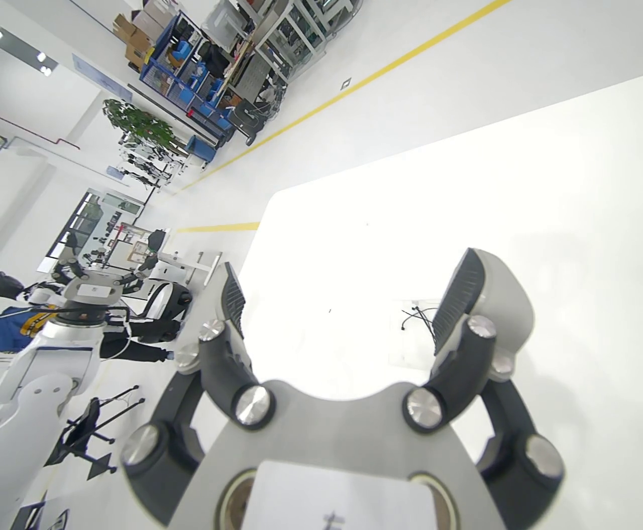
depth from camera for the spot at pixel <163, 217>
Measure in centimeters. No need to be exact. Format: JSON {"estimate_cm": 497}
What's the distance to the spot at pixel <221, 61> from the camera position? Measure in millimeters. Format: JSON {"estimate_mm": 3672}
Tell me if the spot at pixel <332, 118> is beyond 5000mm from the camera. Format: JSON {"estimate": false}
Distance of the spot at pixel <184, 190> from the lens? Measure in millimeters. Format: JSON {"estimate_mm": 5059}
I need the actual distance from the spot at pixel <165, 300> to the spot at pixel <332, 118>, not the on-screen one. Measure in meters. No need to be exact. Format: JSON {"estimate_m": 2.68}
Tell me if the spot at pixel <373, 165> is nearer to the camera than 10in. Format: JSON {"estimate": false}
